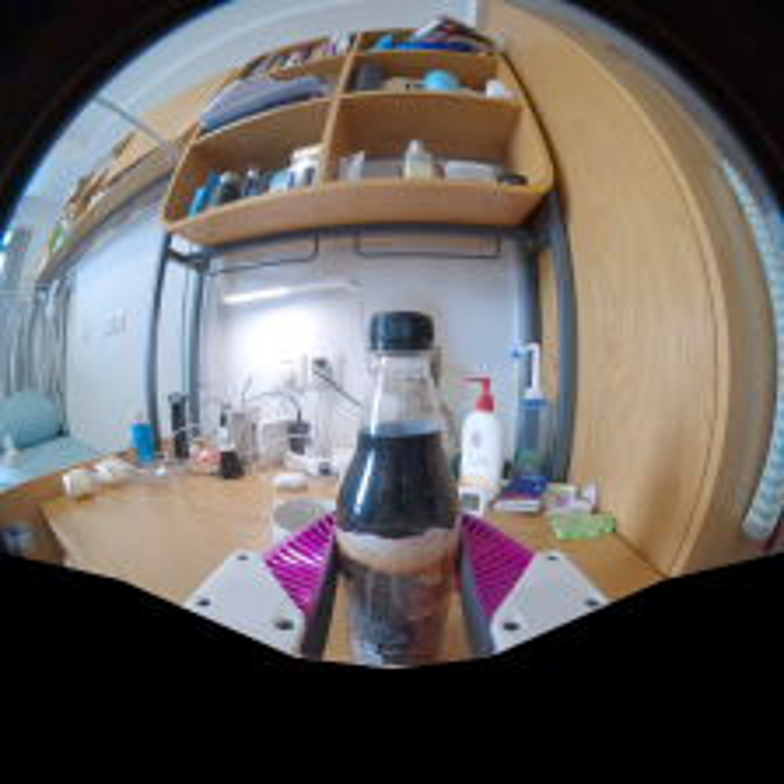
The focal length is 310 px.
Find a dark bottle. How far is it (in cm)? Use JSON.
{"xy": [397, 512], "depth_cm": 10.3}
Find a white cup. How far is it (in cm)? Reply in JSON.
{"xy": [288, 516], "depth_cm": 30.2}
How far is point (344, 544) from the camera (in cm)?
10.9
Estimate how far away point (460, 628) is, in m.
0.198
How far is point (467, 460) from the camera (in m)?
0.483
